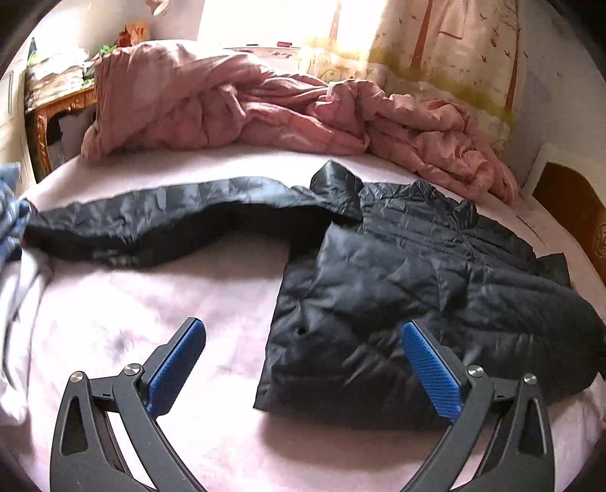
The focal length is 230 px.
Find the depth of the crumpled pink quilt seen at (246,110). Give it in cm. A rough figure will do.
Looks like 43cm.

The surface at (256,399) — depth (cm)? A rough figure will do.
About 12cm.

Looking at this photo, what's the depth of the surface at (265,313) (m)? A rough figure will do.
I'd say 0.19m.

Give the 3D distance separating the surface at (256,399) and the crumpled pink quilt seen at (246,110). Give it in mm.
It comes to 512mm.

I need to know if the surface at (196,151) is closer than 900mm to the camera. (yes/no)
Yes.

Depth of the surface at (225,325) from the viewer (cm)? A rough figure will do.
The camera is 17cm from the surface at (225,325).

